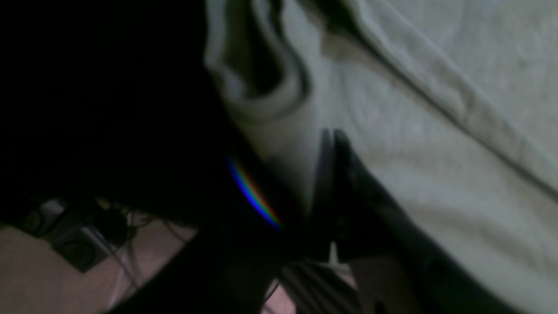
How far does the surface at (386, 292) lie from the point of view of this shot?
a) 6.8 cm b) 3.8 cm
a)
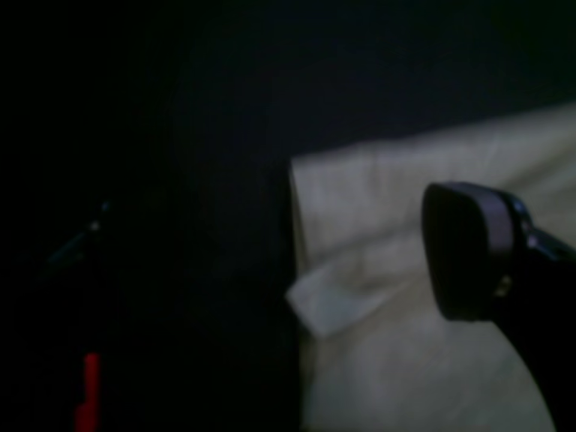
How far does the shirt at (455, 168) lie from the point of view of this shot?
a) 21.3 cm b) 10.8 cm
a)
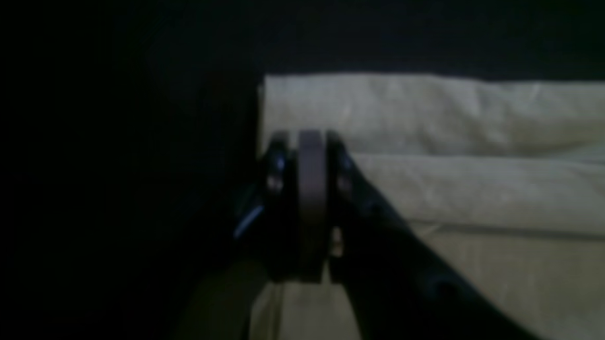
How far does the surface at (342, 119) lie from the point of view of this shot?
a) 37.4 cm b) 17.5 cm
b)
